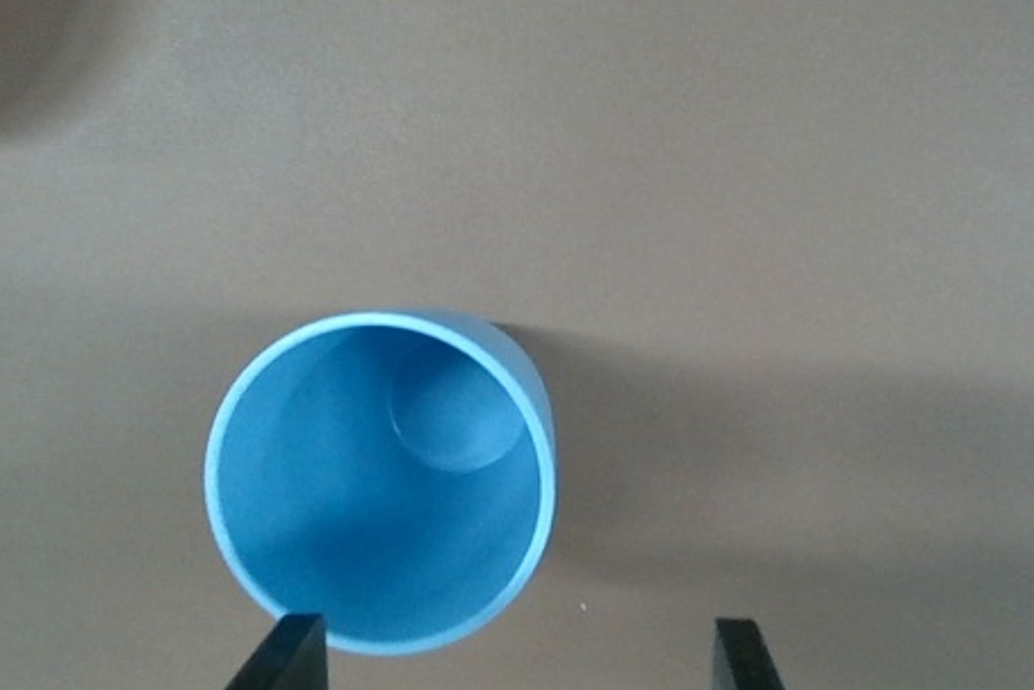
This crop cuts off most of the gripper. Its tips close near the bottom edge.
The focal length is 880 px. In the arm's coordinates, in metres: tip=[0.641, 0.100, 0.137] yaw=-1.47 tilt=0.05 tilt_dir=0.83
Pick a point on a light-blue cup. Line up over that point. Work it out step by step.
Light-blue cup: at (383, 467)
Going straight down, the gripper lands at: (562, 476)
Error right in the picture: about -0.058 m
Error up in the picture: about 0.008 m
Picture right, in the arm's axes = (cos(yaw), sin(yaw)) = (cos(-1.47), sin(-1.47)) = (0.101, -0.995)
Picture up, in the arm's axes = (-sin(yaw), cos(yaw)) = (0.995, 0.101)
Move = error right * picture right + error up * picture up = -0.058 * (0.101, -0.995) + 0.008 * (0.995, 0.101) = (0.002, 0.059) m
New position = tip + move = (0.641, 0.100) + (0.002, 0.059) = (0.643, 0.159) m
Distance to move = sqrt(0.002^2 + 0.059^2) = 0.059 m
Already lined up (within 0.02 m)? 0.059 >= 0.02, so no
